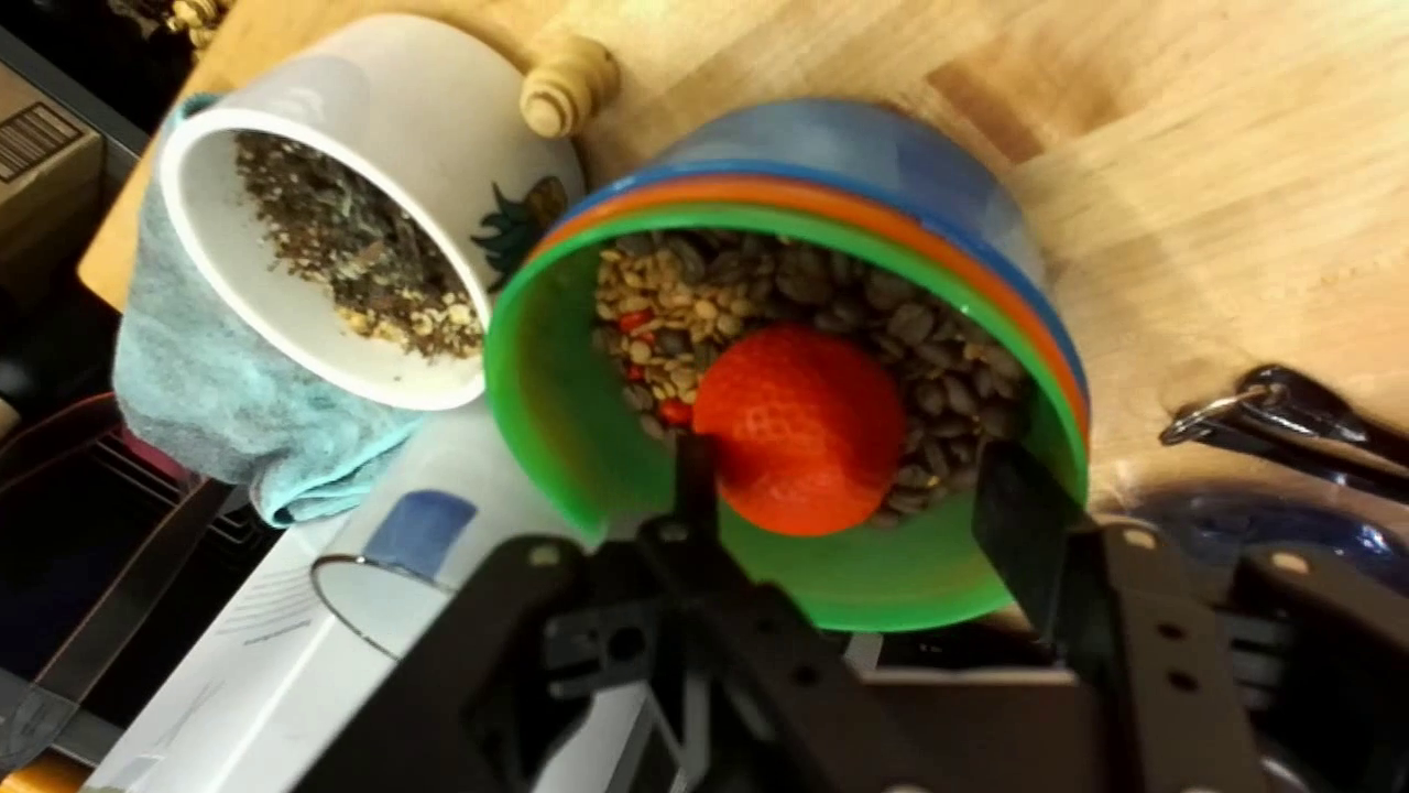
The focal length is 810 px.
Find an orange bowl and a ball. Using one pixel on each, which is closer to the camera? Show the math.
Orange bowl: pixel (760, 191), depth: about 11.5 cm
Ball: pixel (803, 430), depth: about 15.4 cm
Compare the depths: 11.5 < 15.4
Answer: orange bowl
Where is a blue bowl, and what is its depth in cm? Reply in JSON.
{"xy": [881, 144], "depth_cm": 13.9}
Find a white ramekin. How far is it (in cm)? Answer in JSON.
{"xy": [440, 132], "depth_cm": 16.7}
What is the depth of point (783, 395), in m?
0.156
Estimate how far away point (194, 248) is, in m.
0.194
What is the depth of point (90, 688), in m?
0.547
